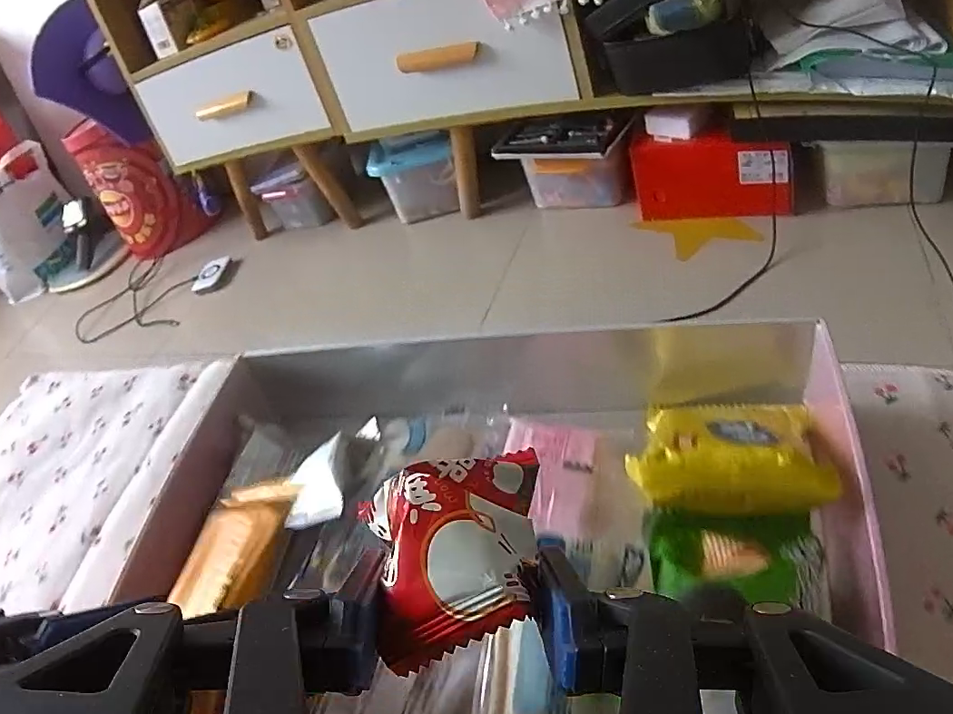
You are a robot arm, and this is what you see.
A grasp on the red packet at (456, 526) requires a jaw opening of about 28 mm.
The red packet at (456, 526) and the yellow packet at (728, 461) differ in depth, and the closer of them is the red packet.
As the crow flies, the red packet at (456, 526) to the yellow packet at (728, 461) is 100 mm.
